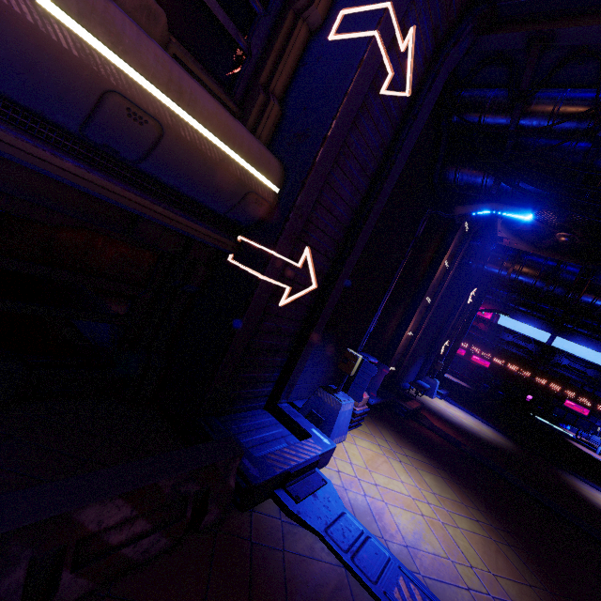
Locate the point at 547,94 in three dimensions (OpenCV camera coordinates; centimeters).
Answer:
(507, -423, 616)

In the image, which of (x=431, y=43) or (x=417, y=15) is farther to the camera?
(x=431, y=43)

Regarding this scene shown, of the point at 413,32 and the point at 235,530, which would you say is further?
the point at 413,32

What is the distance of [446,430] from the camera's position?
12.4 metres

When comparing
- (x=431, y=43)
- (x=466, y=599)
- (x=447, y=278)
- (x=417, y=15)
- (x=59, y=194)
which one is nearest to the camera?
(x=59, y=194)

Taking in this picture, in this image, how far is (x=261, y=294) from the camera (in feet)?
15.5

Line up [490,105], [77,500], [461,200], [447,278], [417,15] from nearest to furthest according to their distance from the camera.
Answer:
1. [77,500]
2. [417,15]
3. [490,105]
4. [461,200]
5. [447,278]

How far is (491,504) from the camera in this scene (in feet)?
25.4

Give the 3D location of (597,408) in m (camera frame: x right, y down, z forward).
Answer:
(36.94, 13.48, 37.34)

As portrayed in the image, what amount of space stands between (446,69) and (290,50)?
3449 millimetres

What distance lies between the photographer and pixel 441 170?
27.4 feet

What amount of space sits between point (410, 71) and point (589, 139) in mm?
3996

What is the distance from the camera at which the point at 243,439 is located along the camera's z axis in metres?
5.21

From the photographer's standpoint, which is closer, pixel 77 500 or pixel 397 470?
pixel 77 500

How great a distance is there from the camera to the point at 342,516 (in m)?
4.73

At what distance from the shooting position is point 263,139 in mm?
4824

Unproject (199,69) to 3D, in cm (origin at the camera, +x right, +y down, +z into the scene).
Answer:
(-138, -315, 410)

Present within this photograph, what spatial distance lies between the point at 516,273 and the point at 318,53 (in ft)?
45.4

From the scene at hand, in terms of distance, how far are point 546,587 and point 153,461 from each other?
7.43 metres

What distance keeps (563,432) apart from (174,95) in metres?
49.5

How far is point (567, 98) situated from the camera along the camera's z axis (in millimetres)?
5961

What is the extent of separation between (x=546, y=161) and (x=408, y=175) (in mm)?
2823

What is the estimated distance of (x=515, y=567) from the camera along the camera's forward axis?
5.64 meters
